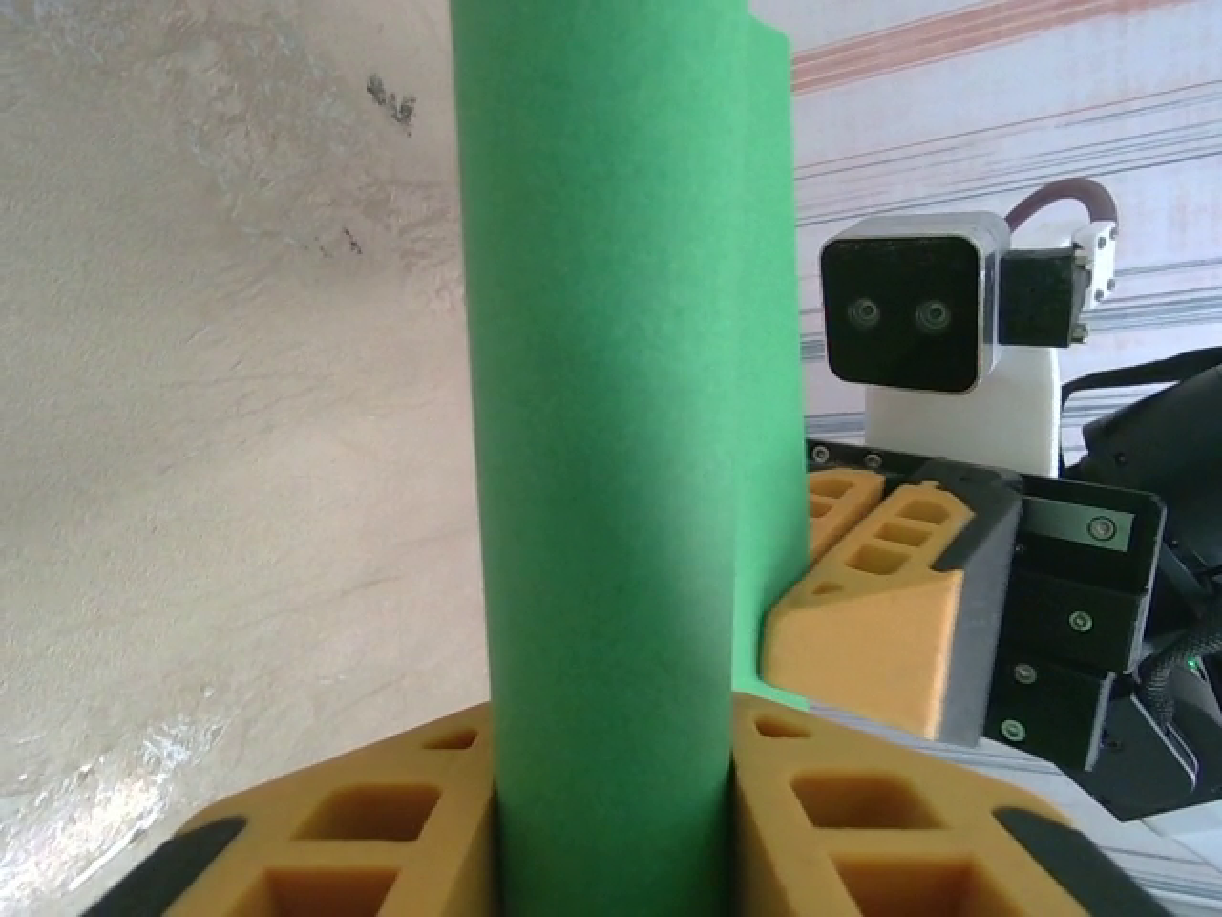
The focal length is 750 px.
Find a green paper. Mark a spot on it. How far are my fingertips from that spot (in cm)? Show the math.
Where the fingertips would meet: at (609, 725), depth ≈ 9.4 cm
Green paper: at (600, 109), depth ≈ 5.2 cm
Ahead = object depth - fingertip depth = 5.2 - 9.4 = -4.2 cm
Right of the fingertips ≈ -0.1 cm
Down from the fingertips ≈ -5.8 cm
Distance = √(ahead² + right² + down²) = √((-4.2)² + (-0.1)² + (-5.8)²) = 7.2 cm
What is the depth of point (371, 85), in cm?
31.6
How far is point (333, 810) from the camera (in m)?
0.069
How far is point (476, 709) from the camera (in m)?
0.086
